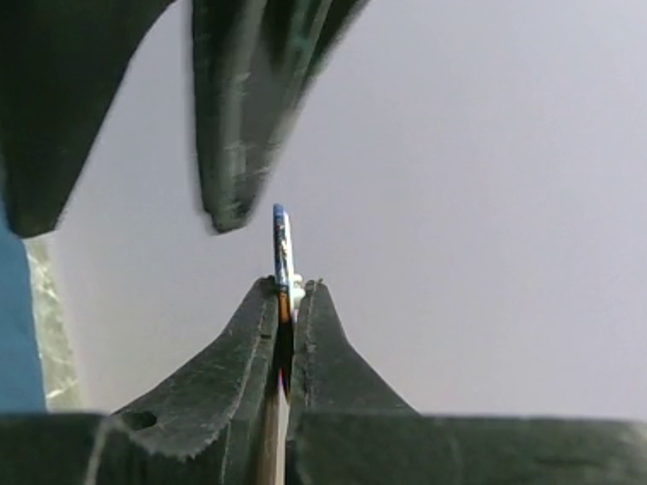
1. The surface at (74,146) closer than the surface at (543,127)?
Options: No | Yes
Yes
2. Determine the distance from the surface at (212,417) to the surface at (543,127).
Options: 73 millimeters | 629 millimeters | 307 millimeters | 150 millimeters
629 millimeters
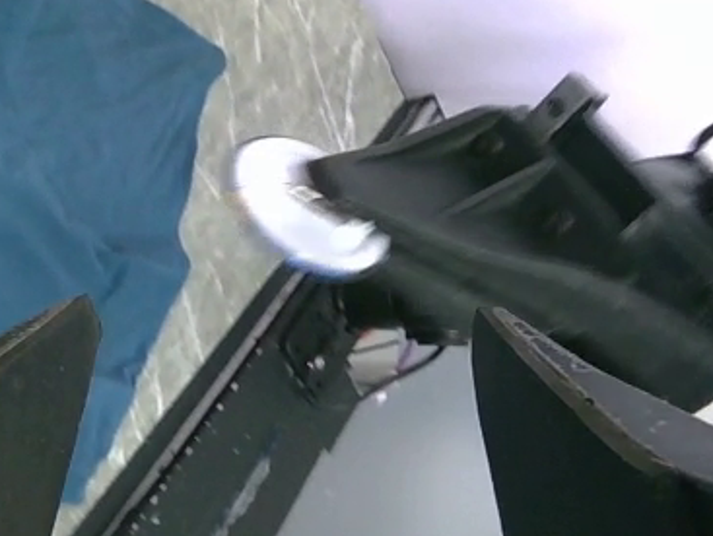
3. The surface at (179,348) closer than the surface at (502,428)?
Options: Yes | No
No
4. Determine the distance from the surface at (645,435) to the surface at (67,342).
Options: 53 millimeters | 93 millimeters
93 millimeters
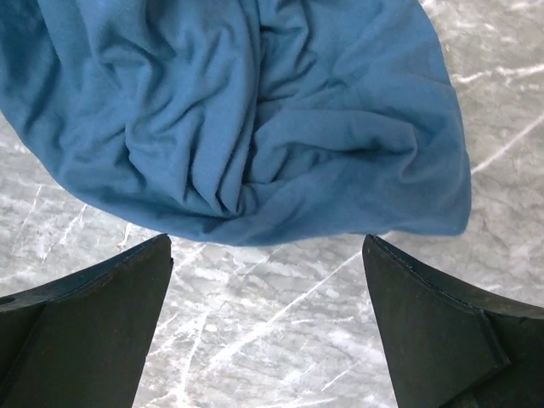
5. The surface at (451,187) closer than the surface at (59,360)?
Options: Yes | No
No
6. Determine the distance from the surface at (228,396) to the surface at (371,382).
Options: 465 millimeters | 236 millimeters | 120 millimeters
120 millimeters
